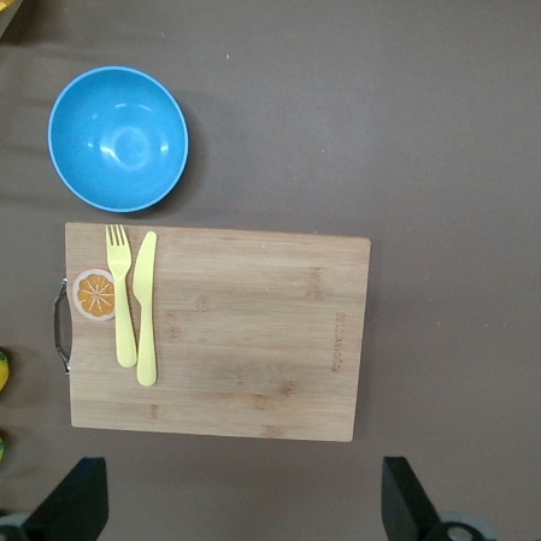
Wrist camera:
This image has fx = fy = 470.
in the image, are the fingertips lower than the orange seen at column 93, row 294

yes

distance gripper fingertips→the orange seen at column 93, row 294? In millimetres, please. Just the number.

395

